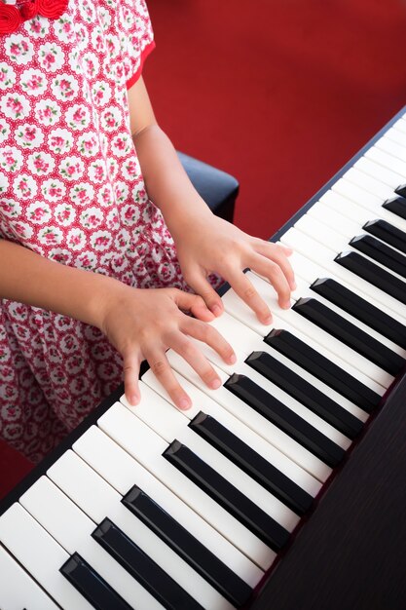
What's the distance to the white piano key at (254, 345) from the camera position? 59.9 cm, roughly.
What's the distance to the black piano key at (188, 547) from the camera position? 51.9 cm, roughly.
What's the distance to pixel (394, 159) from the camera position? 71.8 cm, roughly.
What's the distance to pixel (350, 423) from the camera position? 56.3 cm, roughly.
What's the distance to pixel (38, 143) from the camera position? 63.7 cm, roughly.
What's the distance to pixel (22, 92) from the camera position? 61.2 cm, roughly.
